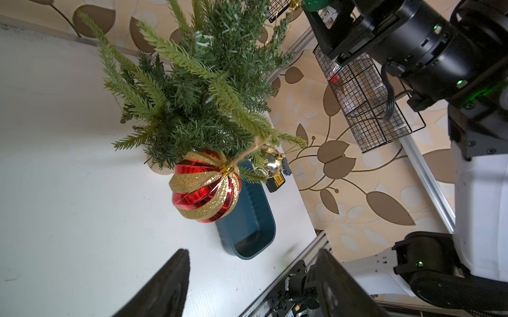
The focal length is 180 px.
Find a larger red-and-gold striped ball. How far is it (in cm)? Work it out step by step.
Location: (205, 183)
Endpoints: (200, 151), (211, 221)
Apparent size = sqrt((211 - 200)^2 + (221 - 151)^2) = 71 px
Actual size: about 6.8 cm
Depth = focal length * actual size / apparent size = 180 * 6.8 / 71 = 17.2 cm
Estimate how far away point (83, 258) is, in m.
0.302
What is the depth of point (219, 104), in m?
0.151
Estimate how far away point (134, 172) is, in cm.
39.7
